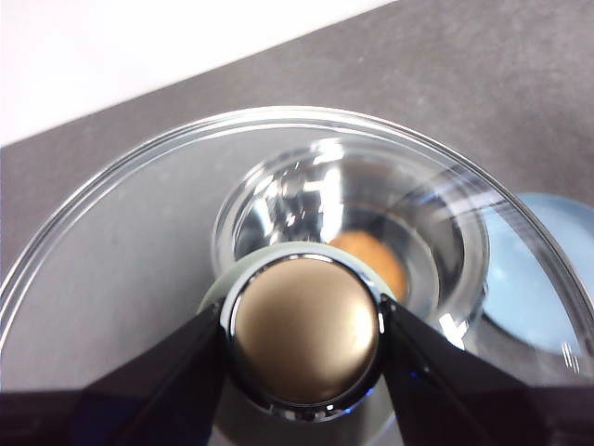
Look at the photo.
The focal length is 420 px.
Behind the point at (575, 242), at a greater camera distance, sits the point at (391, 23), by 31.3 cm.
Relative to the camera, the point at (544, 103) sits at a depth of 64.0 cm.
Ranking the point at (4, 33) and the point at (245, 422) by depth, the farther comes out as the point at (4, 33).
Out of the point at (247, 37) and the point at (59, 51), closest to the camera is the point at (59, 51).
